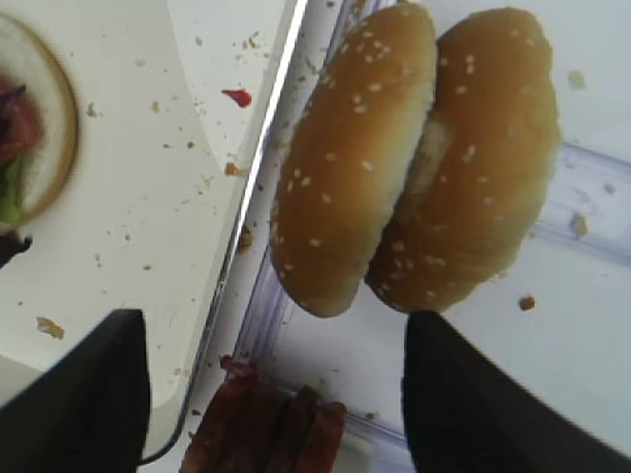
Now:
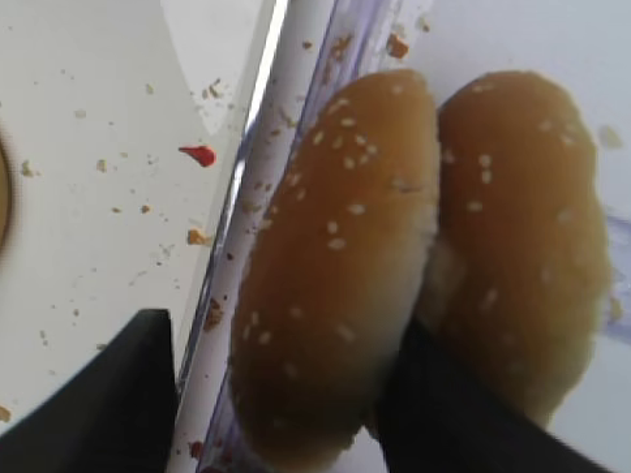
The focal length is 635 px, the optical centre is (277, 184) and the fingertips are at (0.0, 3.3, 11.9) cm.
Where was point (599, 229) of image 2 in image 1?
[550, 102]
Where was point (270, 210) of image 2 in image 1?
[307, 108]
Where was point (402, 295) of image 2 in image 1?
[407, 140]
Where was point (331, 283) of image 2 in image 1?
[358, 133]
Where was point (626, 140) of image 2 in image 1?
[589, 82]
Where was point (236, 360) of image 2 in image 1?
[280, 213]
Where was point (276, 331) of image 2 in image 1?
[314, 175]
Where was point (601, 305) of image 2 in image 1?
[554, 156]
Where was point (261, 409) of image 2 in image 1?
[305, 233]
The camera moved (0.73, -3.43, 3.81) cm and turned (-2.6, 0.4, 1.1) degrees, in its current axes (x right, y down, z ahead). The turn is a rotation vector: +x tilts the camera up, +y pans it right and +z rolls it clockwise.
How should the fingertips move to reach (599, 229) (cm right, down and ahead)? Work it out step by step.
Same point in image 1: (550, 102)
Lens distortion: small
Corrected for the turn = (550, 102) rotated by (2.6, -0.4, -1.1) degrees = (545, 68)
Disparity in y = 68 − 229 = -161 px
Pixels from centre = 68 − 184 = -116 px
Depth = (focal length × move down − pixels from centre × move ahead) / disparity = (635 × (-3.43) − (-116) × 3.81) / (-161) = (-2178.05 − (-441.96)) / (-161) = -1736.09 / (-161) = 10.8 cm
Right of the camera = (x − centre x) × depth / focal length = (599 − 277) × 10.8 / 635 = 5.5 cm
Down from the camera = (y − centre y) × depth / focal length = (229 − 184) × 10.8 / 635 = 0.8 cm
From the fingertips = (right, down, depth) − fingertips = (5.5, 0.8, 10.8) − (0.0, 3.3, 11.9) = (5.5, -2.5, -1.1) cm
Would the fingertips close on that exact spot? no
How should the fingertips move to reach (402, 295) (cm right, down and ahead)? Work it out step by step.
Same point in image 1: (407, 140)
Lens distortion: small
Corrected for the turn = (407, 140) rotated by (2.6, -0.4, -1.1) degrees = (402, 109)
Disparity in y = 109 − 295 = -186 px
Pixels from centre = 109 − 184 = -75 px
Depth = (focal length × move down − pixels from centre × move ahead) / disparity = (635 × (-3.43) − (-75) × 3.81) / (-186) = (-2178.05 − (-285.75)) / (-186) = -1892.3 / (-186) = 10.2 cm
Right of the camera = (x − centre x) × depth / focal length = (402 − 277) × 10.2 / 635 = 2.0 cm
Down from the camera = (y − centre y) × depth / focal length = (295 − 184) × 10.2 / 635 = 1.8 cm
From the fingertips = (right, down, depth) − fingertips = (2.0, 1.8, 10.2) − (0.0, 3.3, 11.9) = (2.0, -1.5, -1.7) cm
Would the fingertips close on that exact spot? no
